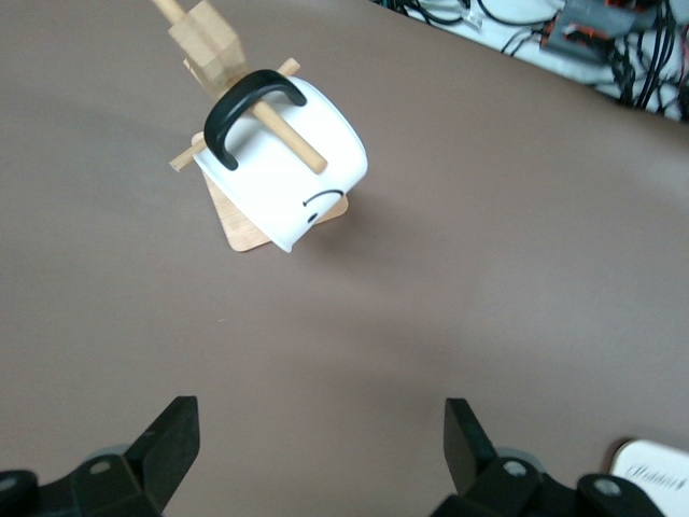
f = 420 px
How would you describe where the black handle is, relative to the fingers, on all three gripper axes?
3.8 cm to the left / 15.4 cm up / 7.7 cm forward

